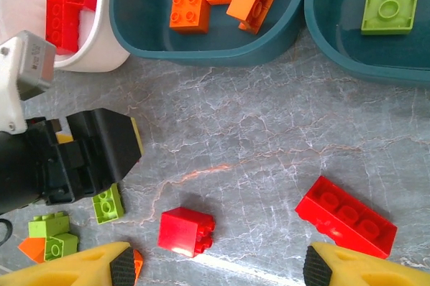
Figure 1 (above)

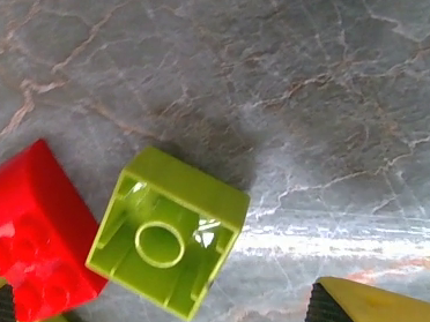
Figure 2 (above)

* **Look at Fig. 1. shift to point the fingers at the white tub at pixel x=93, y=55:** left: 11.6 centimeters, up: 3.8 centimeters
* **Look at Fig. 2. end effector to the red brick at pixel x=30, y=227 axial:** 3.4 centimeters
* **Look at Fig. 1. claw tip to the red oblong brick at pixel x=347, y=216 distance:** 13.6 centimeters
